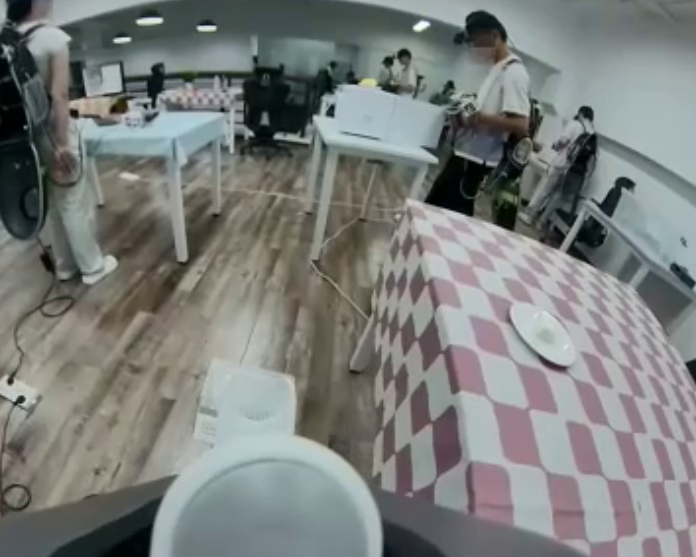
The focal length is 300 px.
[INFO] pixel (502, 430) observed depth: 35.1cm
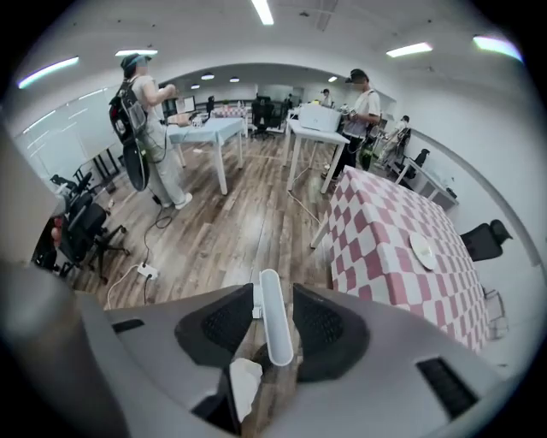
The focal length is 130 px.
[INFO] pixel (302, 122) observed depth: 117.5cm
